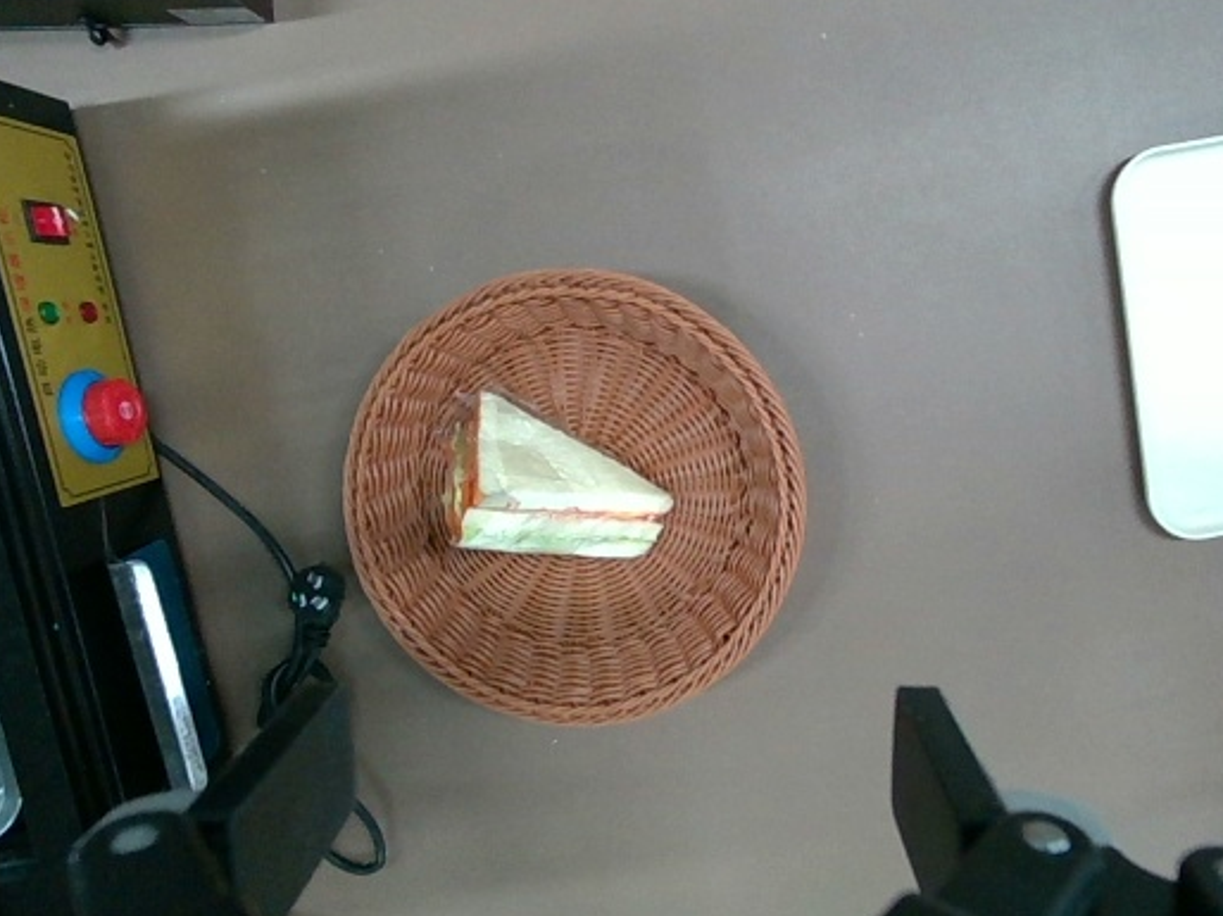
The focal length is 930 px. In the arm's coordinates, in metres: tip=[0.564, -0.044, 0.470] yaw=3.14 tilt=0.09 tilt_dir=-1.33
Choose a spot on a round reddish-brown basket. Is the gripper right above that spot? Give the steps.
Round reddish-brown basket: at (717, 419)
Going straight down, the gripper lands at: (692, 430)
Offset right in the picture ~ 0.017 m
Offset up in the picture ~ 0.007 m
Picture right, in the arm's axes = (cos(yaw), sin(yaw)) = (cos(3.14), sin(3.14)) = (-1.000, 0.002)
Picture up, in the arm's axes = (-sin(yaw), cos(yaw)) = (-0.002, -1.000)
Move = offset right * picture right + offset up * picture up = 0.017 * (-1.000, 0.002) + 0.007 * (-0.002, -1.000) = (-0.017, -0.007) m
Goal = tip + move = (0.564, -0.044) + (-0.017, -0.007) = (0.547, -0.051) m
Distance to move = sqrt((-0.017)**2 + (-0.007)**2) = 0.018 m
Lined up (within 0.02 m)? 0.018 < 0.02, so yes
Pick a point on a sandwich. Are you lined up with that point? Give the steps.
Sandwich: at (546, 486)
Going straight down, the gripper lands at: (692, 430)
Offset right in the picture ~ -0.082 m
Offset up in the picture ~ -0.022 m
Picture right, in the arm's axes = (cos(yaw), sin(yaw)) = (cos(3.14), sin(3.14)) = (-1.000, 0.002)
Picture up, in the arm's axes = (-sin(yaw), cos(yaw)) = (-0.002, -1.000)
Move = offset right * picture right + offset up * picture up = -0.082 * (-1.000, 0.002) + (-0.022) * (-0.002, -1.000) = (0.082, 0.022) m
Goal = tip + move = (0.564, -0.044) + (0.082, 0.022) = (0.646, -0.022) m
Distance to move = sqrt(0.082**2 + 0.022**2) = 0.085 m
Lined up (within 0.02 m)? 0.085 >= 0.02, so no
